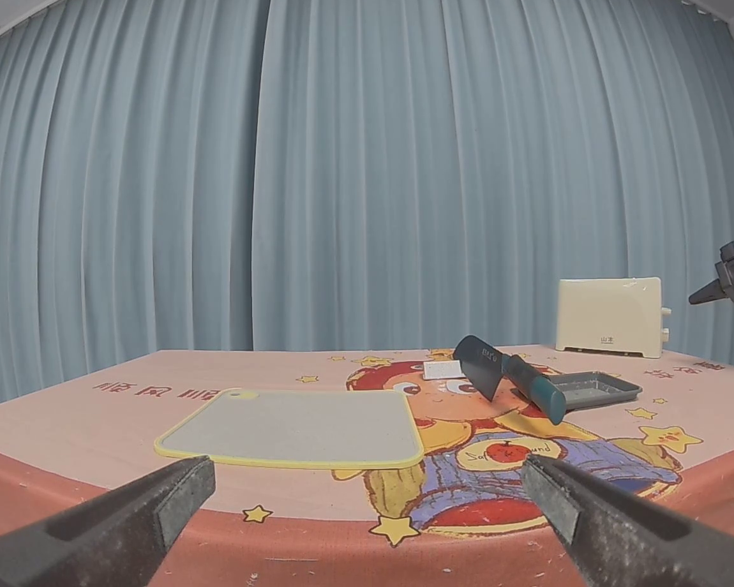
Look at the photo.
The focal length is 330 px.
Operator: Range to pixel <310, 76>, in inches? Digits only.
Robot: 46.5
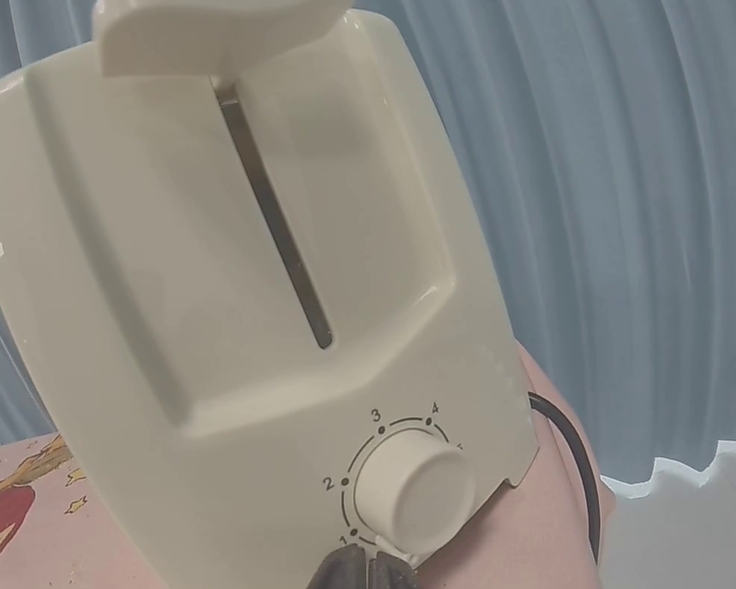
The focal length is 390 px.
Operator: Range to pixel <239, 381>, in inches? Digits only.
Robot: 3.0
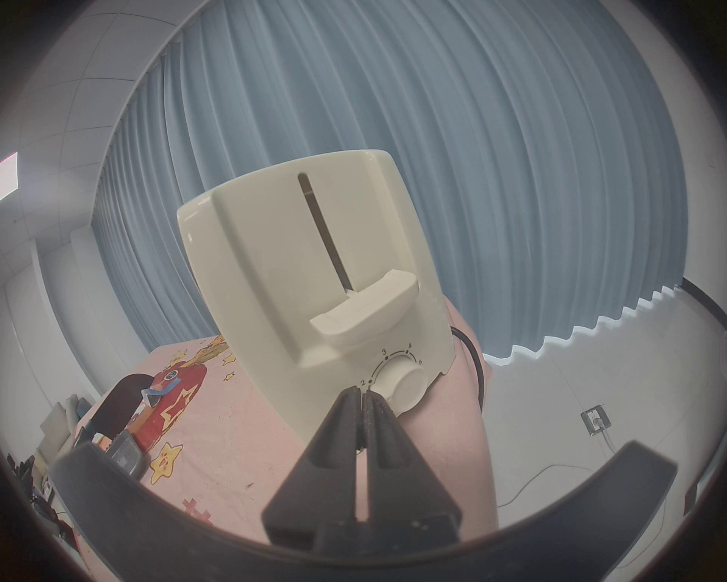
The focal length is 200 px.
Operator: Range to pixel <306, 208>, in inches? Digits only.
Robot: 3.0
